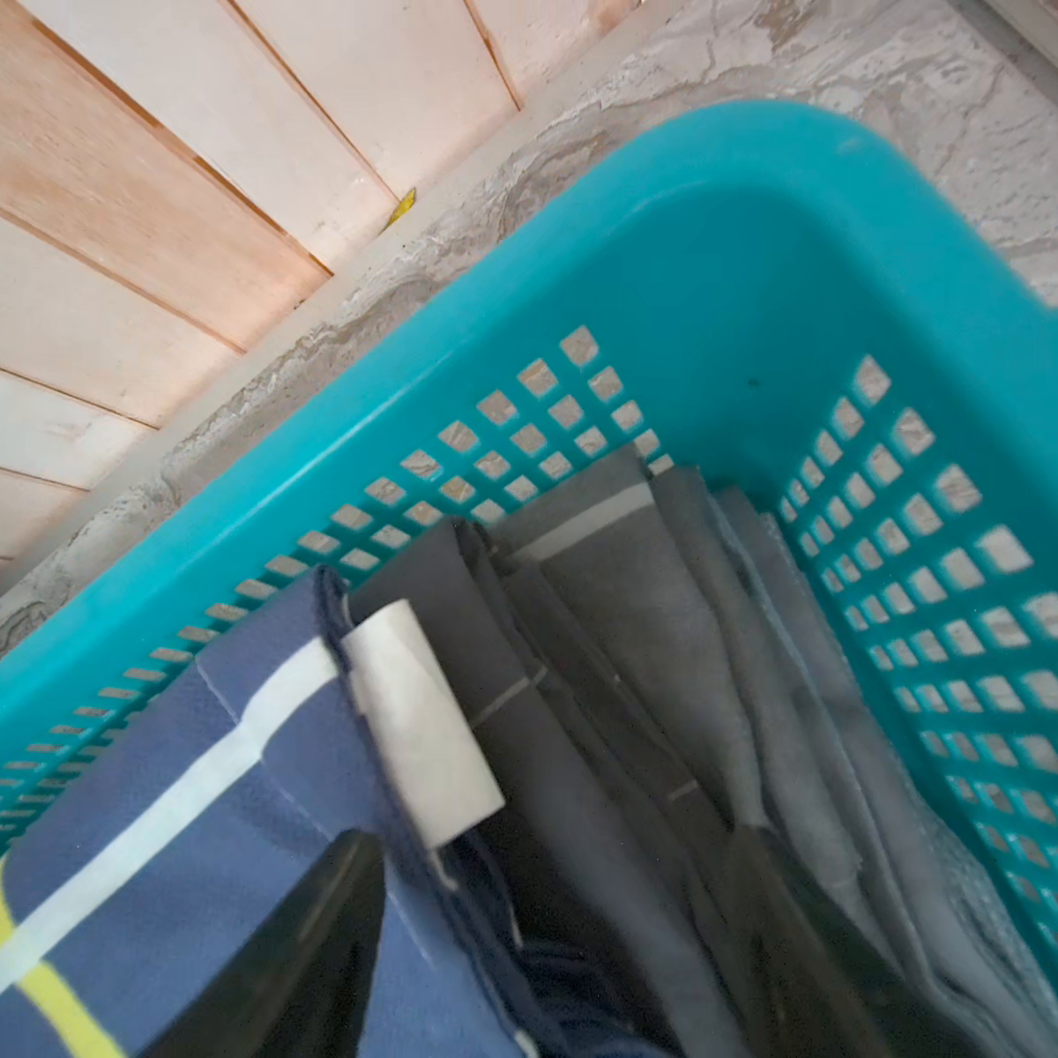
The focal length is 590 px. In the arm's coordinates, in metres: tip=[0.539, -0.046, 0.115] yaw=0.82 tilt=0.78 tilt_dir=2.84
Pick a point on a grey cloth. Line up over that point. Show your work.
Grey cloth: at (967, 960)
Spot straight below the gripper: (617, 830)
Offset right in the image ≈ 0.060 m
Offset up in the image ≈ -0.022 m
Image right, in the arm's axes = (cos(yaw), sin(yaw)) = (cos(0.82), sin(0.82)) = (0.682, 0.731)
Image up, in the arm's axes = (-sin(yaw), cos(yaw)) = (-0.731, 0.682)
Move = offset right × image right + offset up × image up = 0.060 × (0.682, 0.731) + (-0.022) × (-0.731, 0.682) = (0.057, 0.029) m
New position = tip + move = (0.539, -0.046) + (0.057, 0.029) = (0.596, -0.017) m
Distance to move = √(0.057² + 0.029²) = 0.064 m
Lined up to begin with (within 0.02 m)? 0.064 ≥ 0.02, so no
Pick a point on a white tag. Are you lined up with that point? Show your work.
White tag: at (409, 707)
Spot straight below the gripper: (617, 830)
Offset right in the image ≈ -0.033 m
Offset up in the image ≈ 0.022 m
Image right, in the arm's axes = (cos(yaw), sin(yaw)) = (cos(0.82), sin(0.82)) = (0.682, 0.731)
Image up, in the arm's axes = (-sin(yaw), cos(yaw)) = (-0.731, 0.682)
Move = offset right × image right + offset up × image up = -0.033 × (0.682, 0.731) + 0.022 × (-0.731, 0.682) = (-0.039, -0.009) m
New position = tip + move = (0.539, -0.046) + (-0.039, -0.009) = (0.500, -0.055) m
Distance to move = √((-0.039)² + (-0.009)²) = 0.040 m
Lined up (within 0.02 m)? 0.040 ≥ 0.02, so no
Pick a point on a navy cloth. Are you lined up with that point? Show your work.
Navy cloth: at (162, 935)
Spot straight below the gripper: (617, 830)
Offset right in the image ≈ -0.090 m
Offset up in the image ≈ -0.021 m
Image right, in the arm's axes = (cos(yaw), sin(yaw)) = (cos(0.82), sin(0.82)) = (0.682, 0.731)
Image up, in the arm's axes = (-sin(yaw), cos(yaw)) = (-0.731, 0.682)
Move = offset right × image right + offset up × image up = -0.090 × (0.682, 0.731) + (-0.021) × (-0.731, 0.682) = (-0.046, -0.080) m
New position = tip + move = (0.539, -0.046) + (-0.046, -0.080) = (0.493, -0.126) m
Distance to move = √((-0.046)² + (-0.080)²) = 0.092 m
Lined up (within 0.02 m)? 0.092 ≥ 0.02, so no
